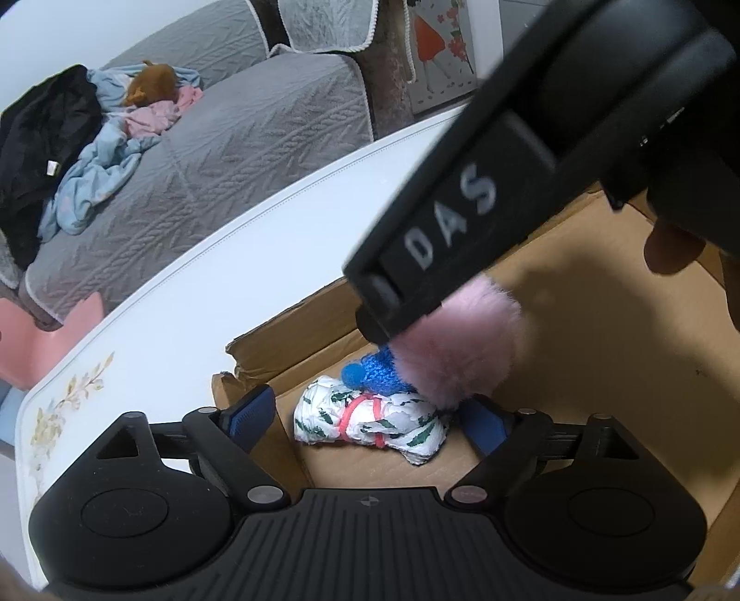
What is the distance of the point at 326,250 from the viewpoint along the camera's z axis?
230 millimetres

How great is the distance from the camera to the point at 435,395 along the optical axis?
0.12m

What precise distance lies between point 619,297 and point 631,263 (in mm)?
32

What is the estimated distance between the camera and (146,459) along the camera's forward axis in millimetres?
65

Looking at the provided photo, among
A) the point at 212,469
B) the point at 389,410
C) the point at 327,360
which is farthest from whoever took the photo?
the point at 327,360

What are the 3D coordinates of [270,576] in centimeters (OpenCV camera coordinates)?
(-1.5, 3.9, 4.0)

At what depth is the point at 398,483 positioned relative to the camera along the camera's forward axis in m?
0.14

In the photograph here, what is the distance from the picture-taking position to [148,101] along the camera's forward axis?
0.65 meters

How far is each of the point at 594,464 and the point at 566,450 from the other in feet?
0.07

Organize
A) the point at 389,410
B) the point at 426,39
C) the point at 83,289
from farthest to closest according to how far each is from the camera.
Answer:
the point at 426,39 → the point at 83,289 → the point at 389,410

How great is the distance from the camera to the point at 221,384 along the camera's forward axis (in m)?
0.13

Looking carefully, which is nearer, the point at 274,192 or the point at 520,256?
the point at 520,256

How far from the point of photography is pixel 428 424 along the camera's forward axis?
12.8 cm

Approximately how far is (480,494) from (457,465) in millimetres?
81

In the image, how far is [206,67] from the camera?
2.568 feet

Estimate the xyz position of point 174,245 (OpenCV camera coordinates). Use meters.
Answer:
(-0.465, -0.180, 0.718)

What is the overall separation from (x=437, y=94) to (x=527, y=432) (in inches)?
50.88

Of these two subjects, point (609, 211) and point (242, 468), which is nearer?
point (242, 468)

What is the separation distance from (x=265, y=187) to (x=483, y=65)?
1036 mm

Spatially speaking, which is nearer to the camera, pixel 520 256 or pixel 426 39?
pixel 520 256

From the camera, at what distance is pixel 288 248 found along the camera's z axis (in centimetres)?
23.8

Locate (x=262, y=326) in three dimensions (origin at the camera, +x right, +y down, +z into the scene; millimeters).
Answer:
(-46, 3, 146)

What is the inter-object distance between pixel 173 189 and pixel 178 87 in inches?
16.92
